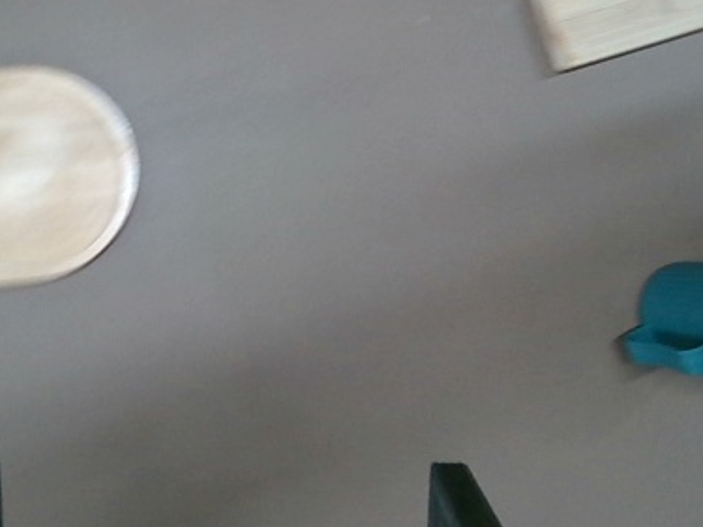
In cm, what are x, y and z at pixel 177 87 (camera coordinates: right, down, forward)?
(-11.7, -11.9, 47.3)

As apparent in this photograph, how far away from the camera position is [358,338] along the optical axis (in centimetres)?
51.5

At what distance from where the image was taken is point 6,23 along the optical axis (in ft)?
1.438

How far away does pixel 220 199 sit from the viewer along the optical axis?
1.586 ft

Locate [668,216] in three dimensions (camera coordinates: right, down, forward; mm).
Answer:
(242, -38, 588)

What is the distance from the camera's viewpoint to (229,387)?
48.8 centimetres

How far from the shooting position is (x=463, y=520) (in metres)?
0.132

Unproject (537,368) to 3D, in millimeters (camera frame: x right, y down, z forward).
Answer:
(133, 75, 556)

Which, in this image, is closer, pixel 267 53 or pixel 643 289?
pixel 267 53

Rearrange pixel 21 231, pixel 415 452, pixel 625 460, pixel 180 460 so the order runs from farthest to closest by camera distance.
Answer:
pixel 625 460 > pixel 415 452 > pixel 180 460 > pixel 21 231

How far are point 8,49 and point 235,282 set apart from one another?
0.214 m

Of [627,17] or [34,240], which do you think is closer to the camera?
[34,240]

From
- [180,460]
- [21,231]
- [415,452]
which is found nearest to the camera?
[21,231]

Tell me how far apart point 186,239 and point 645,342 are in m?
0.330

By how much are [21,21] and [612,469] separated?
52.7 centimetres

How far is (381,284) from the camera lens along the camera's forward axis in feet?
1.702

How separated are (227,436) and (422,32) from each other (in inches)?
12.39

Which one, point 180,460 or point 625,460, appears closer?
point 180,460

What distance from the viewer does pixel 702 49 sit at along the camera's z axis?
595 millimetres

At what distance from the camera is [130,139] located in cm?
46.4

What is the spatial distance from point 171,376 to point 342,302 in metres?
0.126

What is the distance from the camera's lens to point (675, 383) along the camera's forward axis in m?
0.592

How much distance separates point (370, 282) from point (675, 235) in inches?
9.82
